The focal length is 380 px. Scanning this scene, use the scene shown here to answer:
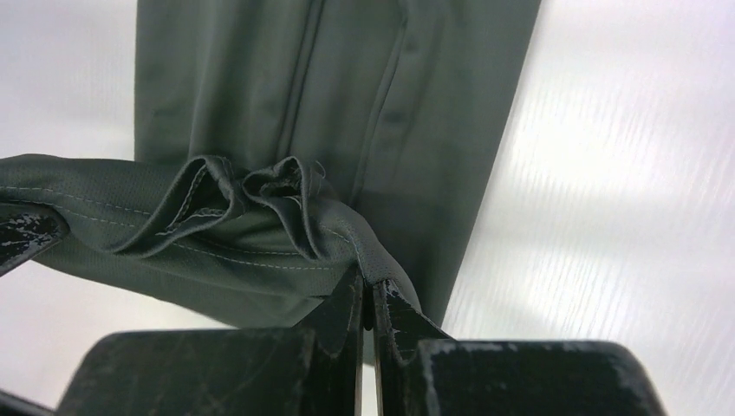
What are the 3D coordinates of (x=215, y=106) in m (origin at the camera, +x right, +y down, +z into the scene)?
(-0.092, -0.062, 0.216)

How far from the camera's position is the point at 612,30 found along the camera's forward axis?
0.569 feet

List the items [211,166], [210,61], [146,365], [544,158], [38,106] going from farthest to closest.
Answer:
[38,106]
[210,61]
[544,158]
[211,166]
[146,365]

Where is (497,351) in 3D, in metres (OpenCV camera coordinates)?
(0.011, 0.012, 0.032)

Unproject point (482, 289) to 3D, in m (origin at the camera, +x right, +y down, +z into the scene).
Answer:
(0.061, 0.043, 0.212)

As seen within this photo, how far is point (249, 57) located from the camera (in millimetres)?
214

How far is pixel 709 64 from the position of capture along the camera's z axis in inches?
6.61

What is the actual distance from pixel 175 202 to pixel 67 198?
1.57 inches

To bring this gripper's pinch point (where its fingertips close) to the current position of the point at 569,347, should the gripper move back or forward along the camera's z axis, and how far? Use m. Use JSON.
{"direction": "back", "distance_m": 0.115}

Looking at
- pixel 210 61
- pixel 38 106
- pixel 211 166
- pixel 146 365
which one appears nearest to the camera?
pixel 146 365

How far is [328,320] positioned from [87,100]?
10.29 inches

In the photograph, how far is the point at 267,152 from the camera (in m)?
0.220

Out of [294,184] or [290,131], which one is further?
[290,131]

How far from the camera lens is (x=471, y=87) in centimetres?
19.2

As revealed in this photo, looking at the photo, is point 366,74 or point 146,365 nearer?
point 146,365

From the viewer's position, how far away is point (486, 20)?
0.184 metres

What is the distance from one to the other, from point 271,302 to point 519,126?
0.161m

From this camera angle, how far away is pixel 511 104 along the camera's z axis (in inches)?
7.45

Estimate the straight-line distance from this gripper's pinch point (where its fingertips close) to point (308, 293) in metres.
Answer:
0.031

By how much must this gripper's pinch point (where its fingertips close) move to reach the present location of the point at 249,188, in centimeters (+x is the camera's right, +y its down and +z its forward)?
(-4.9, -3.6, 0.4)

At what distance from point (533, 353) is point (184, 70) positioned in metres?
0.254

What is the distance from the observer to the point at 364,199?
0.215m

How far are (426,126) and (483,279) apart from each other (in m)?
0.090

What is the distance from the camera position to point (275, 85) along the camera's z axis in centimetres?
21.5

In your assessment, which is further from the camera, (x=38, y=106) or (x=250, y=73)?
(x=38, y=106)

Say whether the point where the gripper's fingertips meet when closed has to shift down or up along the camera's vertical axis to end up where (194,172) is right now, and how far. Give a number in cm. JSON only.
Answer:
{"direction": "up", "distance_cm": 4.2}
